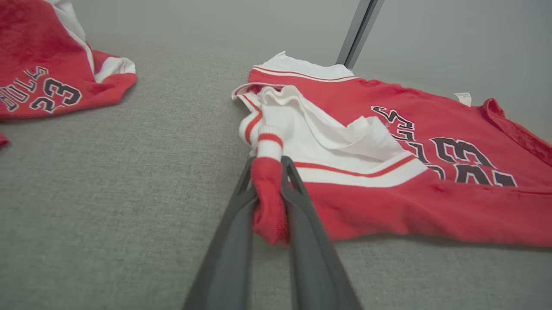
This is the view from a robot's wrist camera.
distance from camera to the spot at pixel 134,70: 0.240 metres
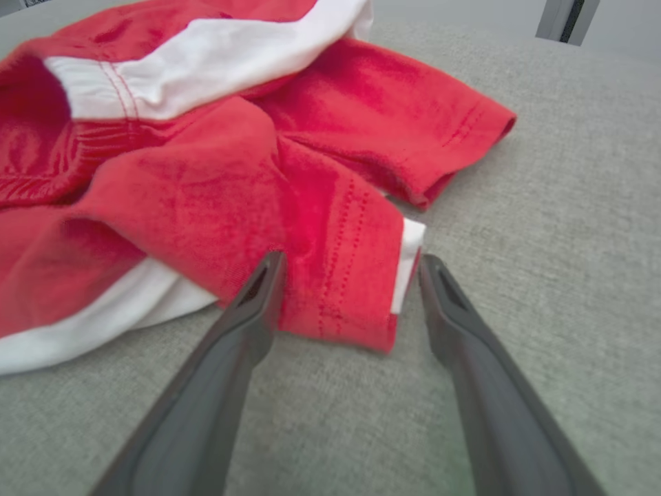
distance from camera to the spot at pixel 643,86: 0.176 metres
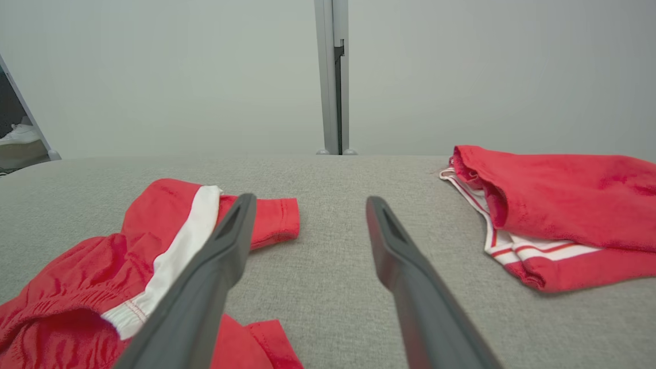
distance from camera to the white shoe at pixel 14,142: 1.294 metres
